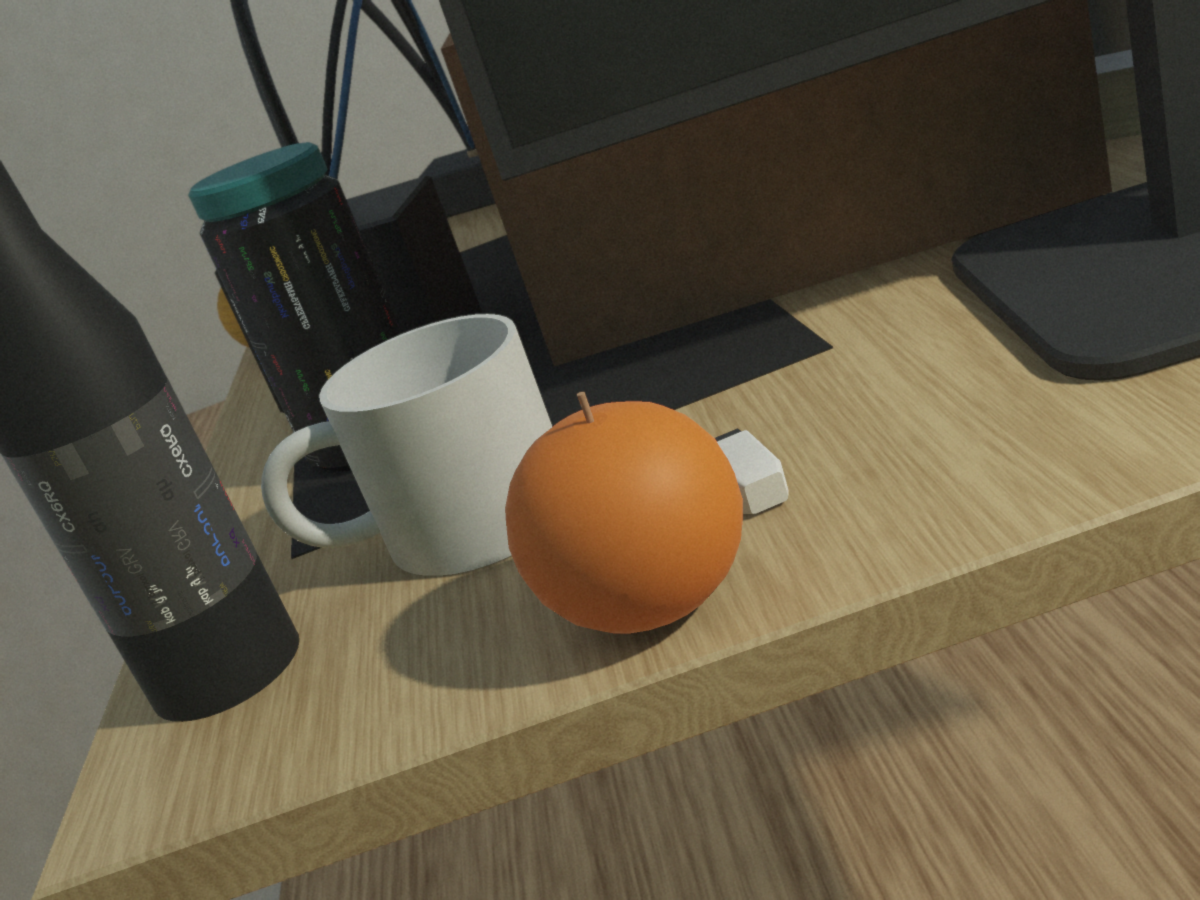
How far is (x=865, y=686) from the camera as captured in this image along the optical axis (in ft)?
4.493

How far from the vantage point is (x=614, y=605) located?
37.7cm

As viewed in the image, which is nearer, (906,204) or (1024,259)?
(1024,259)

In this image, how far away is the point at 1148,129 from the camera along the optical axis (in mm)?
522

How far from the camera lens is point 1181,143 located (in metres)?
0.507

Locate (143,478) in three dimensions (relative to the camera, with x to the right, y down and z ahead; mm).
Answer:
(-154, 10, 411)

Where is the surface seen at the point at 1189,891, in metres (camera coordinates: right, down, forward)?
(0.495, 0.371, 1.019)

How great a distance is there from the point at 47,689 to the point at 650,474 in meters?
0.835

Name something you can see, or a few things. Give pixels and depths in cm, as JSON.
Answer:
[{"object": "plug", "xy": [754, 471], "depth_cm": 44.7}, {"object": "jar", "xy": [294, 275], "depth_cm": 55.6}]

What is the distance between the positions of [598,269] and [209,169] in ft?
8.069

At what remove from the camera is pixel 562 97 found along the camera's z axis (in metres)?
0.478

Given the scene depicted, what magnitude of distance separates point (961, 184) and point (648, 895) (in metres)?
0.830

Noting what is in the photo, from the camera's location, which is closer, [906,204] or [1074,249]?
[1074,249]

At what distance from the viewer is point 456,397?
0.451 meters

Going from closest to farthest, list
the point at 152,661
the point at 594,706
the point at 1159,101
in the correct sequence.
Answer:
1. the point at 594,706
2. the point at 152,661
3. the point at 1159,101

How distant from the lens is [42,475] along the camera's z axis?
0.403 metres

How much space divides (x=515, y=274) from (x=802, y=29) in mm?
377

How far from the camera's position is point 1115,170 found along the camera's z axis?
2.125 feet
